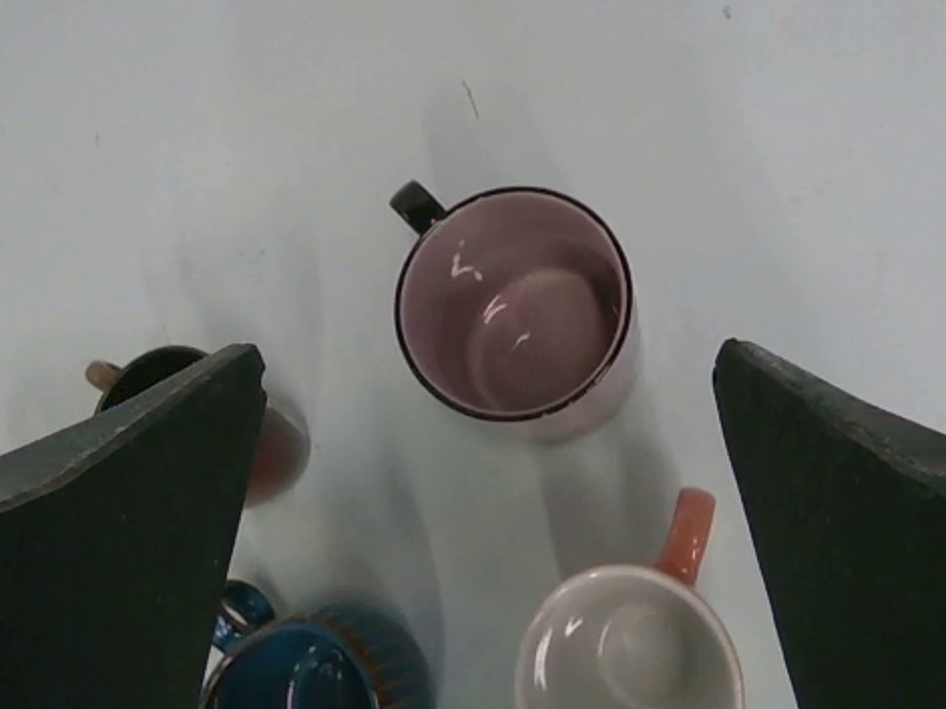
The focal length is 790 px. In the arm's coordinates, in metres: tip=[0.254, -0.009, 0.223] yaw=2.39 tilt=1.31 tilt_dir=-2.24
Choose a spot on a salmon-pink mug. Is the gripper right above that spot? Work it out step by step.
Salmon-pink mug: at (517, 332)
Going straight down, the gripper lands at: (623, 497)
Offset right in the image ~ -0.043 m
Offset up in the image ~ 0.075 m
Image right, in the arm's axes = (cos(yaw), sin(yaw)) = (cos(2.39), sin(2.39)) = (-0.731, 0.683)
Image up, in the arm's axes = (-sin(yaw), cos(yaw)) = (-0.683, -0.731)
Move = offset right * image right + offset up * image up = -0.043 * (-0.731, 0.683) + 0.075 * (-0.683, -0.731) = (-0.020, -0.084) m
Goal = tip + move = (0.254, -0.009) + (-0.020, -0.084) = (0.234, -0.093) m
Length of the move = sqrt((-0.020)**2 + (-0.084)**2) = 0.086 m
Lined up (within 0.02 m)? 0.086 >= 0.02, so no
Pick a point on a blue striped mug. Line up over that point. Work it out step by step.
Blue striped mug: at (334, 677)
Going straight down, the gripper lands at: (623, 497)
Offset right in the image ~ -0.118 m
Offset up in the image ~ -0.069 m
Image right, in the arm's axes = (cos(yaw), sin(yaw)) = (cos(2.39), sin(2.39)) = (-0.731, 0.683)
Image up, in the arm's axes = (-sin(yaw), cos(yaw)) = (-0.683, -0.731)
Move = offset right * image right + offset up * image up = -0.118 * (-0.731, 0.683) + (-0.069) * (-0.683, -0.731) = (0.133, -0.030) m
Goal = tip + move = (0.254, -0.009) + (0.133, -0.030) = (0.387, -0.039) m
Length of the move = sqrt(0.133**2 + (-0.030)**2) = 0.136 m
Already lined up (within 0.02 m)? 0.136 >= 0.02, so no
